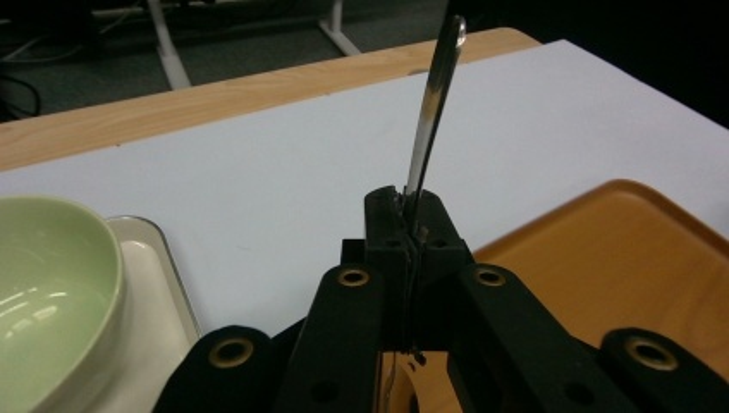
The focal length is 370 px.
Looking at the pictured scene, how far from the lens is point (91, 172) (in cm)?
28.4

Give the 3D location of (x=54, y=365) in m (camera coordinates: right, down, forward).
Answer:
(-0.159, 0.082, 0.191)

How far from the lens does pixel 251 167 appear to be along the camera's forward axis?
0.306m

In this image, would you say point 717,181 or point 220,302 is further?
point 717,181

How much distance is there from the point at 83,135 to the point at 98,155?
0.063 m

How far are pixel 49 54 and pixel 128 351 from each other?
5.649 feet

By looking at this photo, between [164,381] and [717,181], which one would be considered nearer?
[164,381]

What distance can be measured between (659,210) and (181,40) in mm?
1745

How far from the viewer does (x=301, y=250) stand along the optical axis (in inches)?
10.18

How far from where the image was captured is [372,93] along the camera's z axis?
0.398 metres

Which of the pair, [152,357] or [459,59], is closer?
[152,357]

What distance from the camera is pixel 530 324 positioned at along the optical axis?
2.38 inches

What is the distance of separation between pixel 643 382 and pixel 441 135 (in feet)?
1.076

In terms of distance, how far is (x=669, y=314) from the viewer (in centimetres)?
25.6

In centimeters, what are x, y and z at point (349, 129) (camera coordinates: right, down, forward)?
(-1.2, -7.2, 35.2)

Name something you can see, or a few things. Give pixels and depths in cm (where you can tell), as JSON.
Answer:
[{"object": "metal spoon", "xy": [434, 110]}, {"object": "green bowl", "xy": [52, 291], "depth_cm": 20.6}, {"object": "wooden tray", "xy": [619, 258], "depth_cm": 28.3}]

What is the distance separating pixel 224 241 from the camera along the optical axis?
256 millimetres

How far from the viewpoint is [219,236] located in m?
0.258
